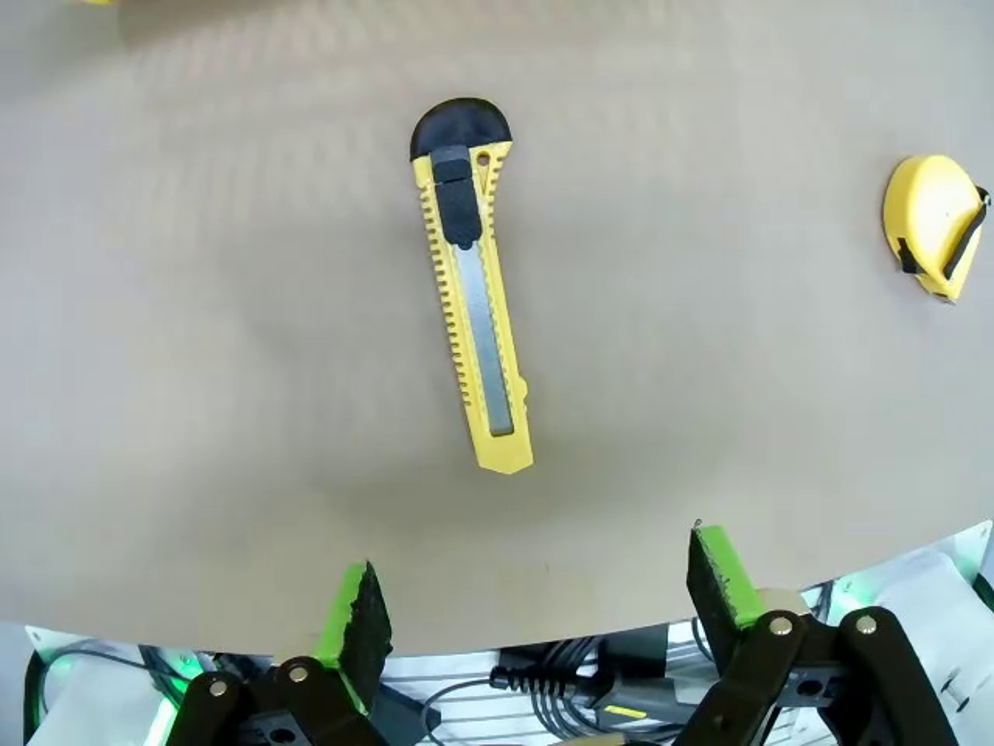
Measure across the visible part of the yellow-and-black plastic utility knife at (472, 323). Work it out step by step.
Real span ≈ 14.1 cm
Endpoints: (457, 100), (482, 466)
Span in pixels = √((482 − 457)² + (466 − 100)²) = 367 px
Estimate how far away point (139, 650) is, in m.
0.405
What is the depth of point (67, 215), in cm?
19.6
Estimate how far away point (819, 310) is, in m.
0.222
